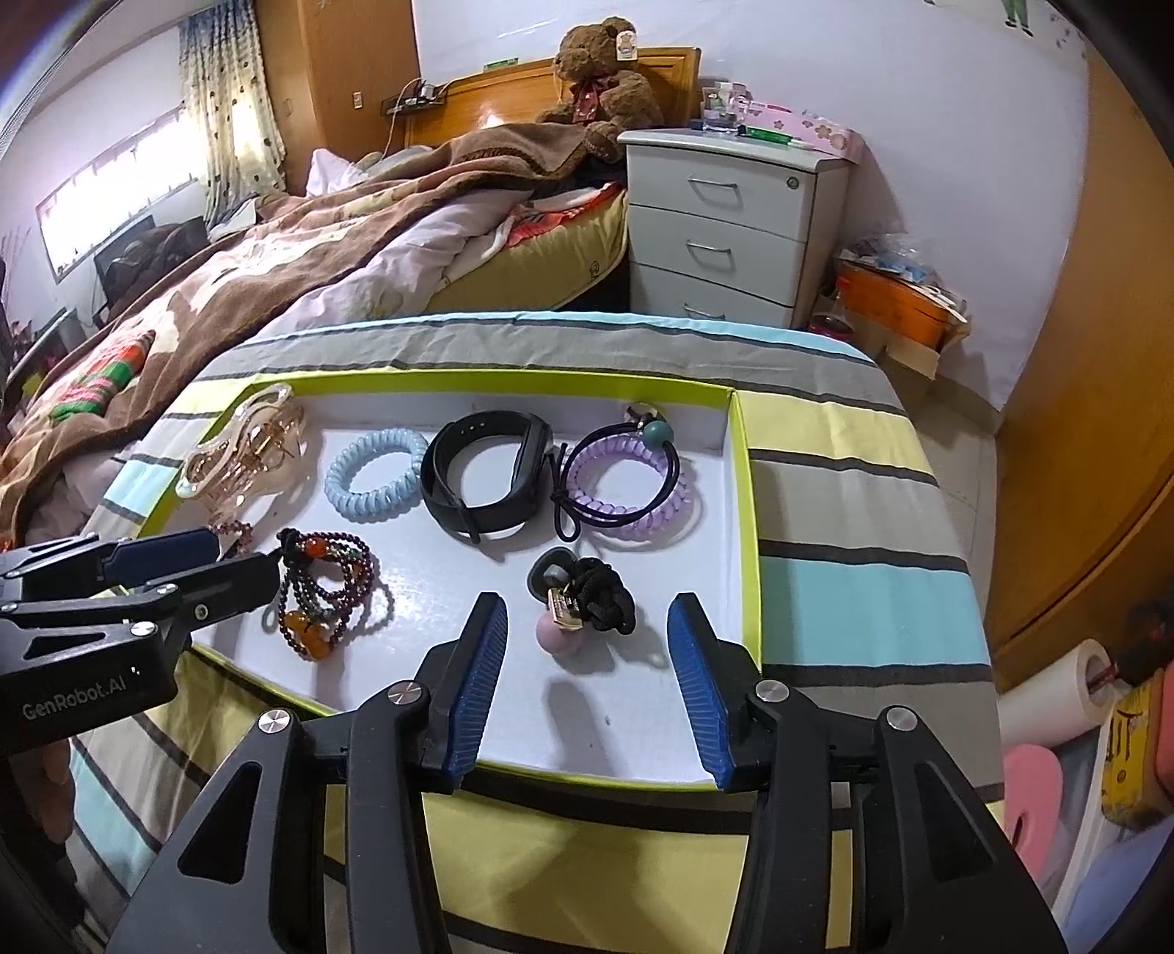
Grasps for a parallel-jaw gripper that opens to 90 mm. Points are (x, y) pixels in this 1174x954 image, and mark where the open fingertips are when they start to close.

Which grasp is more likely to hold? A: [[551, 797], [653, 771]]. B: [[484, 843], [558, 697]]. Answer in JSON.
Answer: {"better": "B", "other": "too_narrow"}

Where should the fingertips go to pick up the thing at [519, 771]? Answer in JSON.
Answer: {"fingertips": [[594, 827], [606, 745]]}

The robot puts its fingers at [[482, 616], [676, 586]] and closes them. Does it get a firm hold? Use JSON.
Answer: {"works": true}

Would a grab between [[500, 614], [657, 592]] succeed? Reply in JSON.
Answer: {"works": true}

